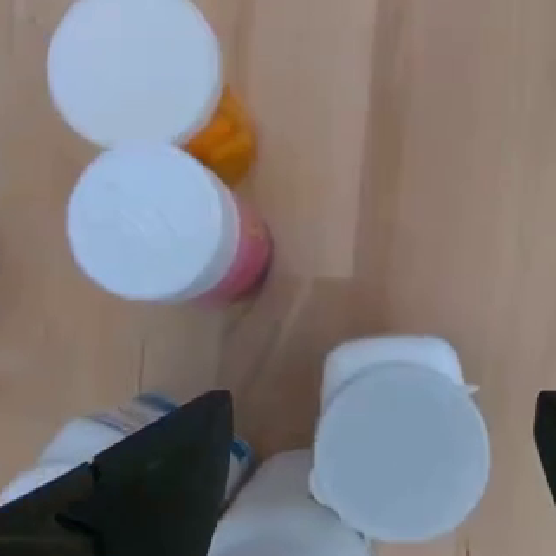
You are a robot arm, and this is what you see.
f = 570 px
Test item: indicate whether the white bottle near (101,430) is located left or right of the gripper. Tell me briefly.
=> For the white bottle near (101,430), it's left.
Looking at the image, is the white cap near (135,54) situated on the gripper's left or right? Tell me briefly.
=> For the white cap near (135,54), it's left.
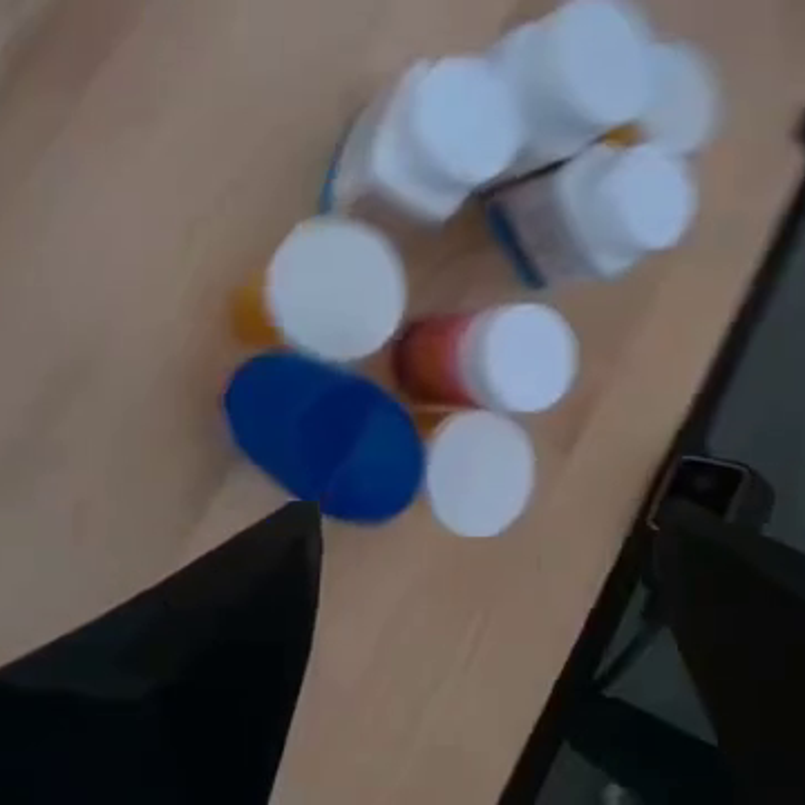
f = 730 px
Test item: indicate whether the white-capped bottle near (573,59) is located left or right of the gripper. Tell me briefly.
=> For the white-capped bottle near (573,59), it's right.
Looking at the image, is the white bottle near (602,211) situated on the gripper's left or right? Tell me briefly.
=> For the white bottle near (602,211), it's right.
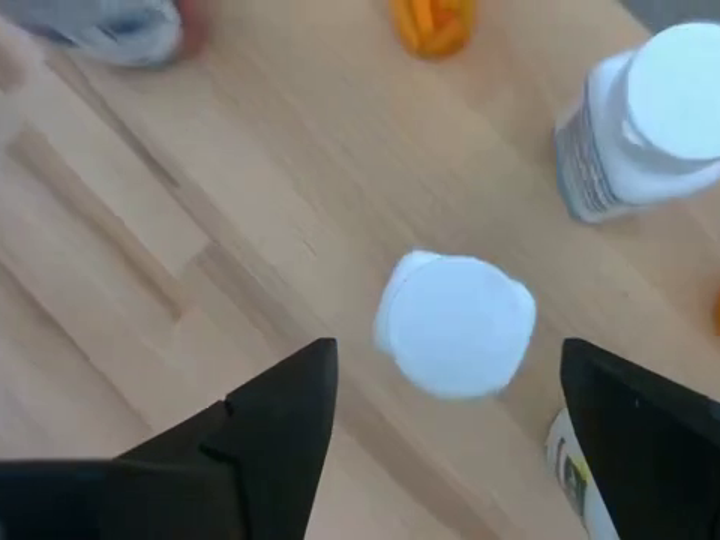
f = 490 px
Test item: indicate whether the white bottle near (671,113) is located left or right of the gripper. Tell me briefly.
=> For the white bottle near (671,113), it's right.
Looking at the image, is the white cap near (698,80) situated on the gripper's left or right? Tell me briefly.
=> For the white cap near (698,80), it's right.
